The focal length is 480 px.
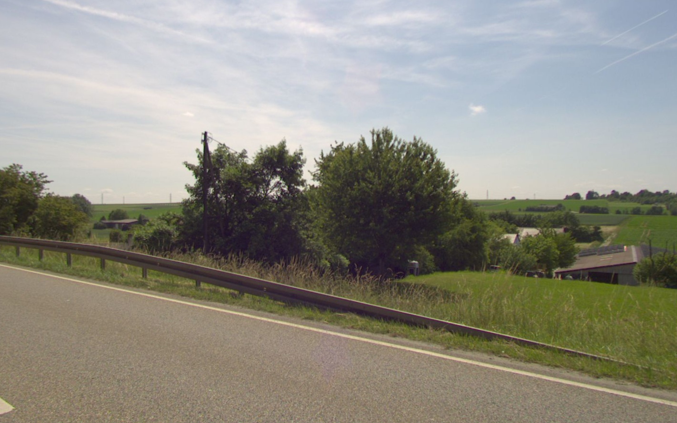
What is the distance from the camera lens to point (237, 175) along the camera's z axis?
107ft

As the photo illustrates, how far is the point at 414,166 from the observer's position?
24.3 meters

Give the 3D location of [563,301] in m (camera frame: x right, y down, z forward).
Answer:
(9.86, 3.87, 22.28)

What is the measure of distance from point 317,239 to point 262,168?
6551 mm

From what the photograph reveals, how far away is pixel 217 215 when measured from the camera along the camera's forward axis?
119 ft

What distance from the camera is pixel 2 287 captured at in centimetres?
910

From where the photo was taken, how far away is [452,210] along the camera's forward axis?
23.6 m

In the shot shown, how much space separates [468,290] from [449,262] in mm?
43708

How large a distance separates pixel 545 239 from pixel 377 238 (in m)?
59.2

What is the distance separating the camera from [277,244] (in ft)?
107

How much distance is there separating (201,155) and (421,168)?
17.6m

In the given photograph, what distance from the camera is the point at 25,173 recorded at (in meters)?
23.9

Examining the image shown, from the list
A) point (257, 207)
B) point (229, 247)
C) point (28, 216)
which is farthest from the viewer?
point (229, 247)

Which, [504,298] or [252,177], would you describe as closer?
[504,298]

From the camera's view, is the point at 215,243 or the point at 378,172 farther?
the point at 215,243

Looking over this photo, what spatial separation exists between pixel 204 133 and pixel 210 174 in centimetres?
344

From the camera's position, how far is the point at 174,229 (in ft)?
104

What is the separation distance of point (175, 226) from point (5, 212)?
41.4 ft

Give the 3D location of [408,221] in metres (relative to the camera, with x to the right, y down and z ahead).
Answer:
(3.76, 0.51, 26.34)

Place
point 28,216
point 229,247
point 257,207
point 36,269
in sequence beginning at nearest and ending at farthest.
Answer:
point 36,269 → point 28,216 → point 257,207 → point 229,247

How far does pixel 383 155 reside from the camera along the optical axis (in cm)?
2408

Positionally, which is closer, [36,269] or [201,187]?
[36,269]

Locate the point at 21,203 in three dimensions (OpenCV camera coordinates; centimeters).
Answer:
(-1639, -40, 2322)
